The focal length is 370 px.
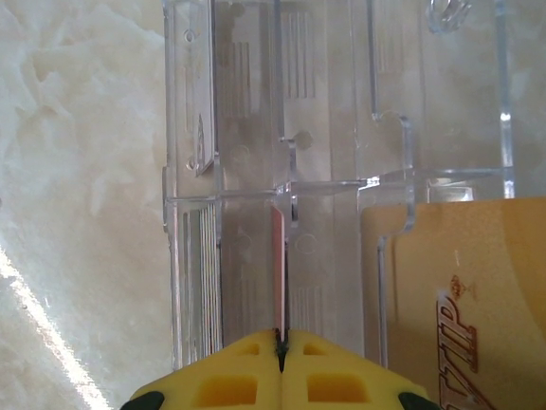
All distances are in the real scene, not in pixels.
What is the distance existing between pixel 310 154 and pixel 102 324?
12.7 centimetres

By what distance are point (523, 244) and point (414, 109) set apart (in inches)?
4.70

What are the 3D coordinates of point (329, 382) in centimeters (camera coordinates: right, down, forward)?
(1.1, 3.3, 6.9)

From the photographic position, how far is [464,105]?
0.584 ft

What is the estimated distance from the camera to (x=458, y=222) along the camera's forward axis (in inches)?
3.29

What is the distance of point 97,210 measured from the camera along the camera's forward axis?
0.585ft

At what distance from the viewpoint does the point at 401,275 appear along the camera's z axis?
0.309 ft

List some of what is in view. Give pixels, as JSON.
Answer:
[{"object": "clear tray", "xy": [191, 197]}, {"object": "red card", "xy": [279, 264]}]

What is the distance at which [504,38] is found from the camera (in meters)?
0.179

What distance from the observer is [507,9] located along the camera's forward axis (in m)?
0.179

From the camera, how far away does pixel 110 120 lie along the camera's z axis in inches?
7.09

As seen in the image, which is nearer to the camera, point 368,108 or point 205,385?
point 205,385

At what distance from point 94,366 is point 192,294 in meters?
0.058

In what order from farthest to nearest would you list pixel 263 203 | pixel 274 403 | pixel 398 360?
pixel 263 203
pixel 398 360
pixel 274 403

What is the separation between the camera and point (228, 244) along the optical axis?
0.175 m

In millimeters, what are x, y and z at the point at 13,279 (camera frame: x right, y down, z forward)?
(-123, 35, 178)

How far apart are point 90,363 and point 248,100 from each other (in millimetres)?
145

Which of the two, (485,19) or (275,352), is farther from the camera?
(485,19)
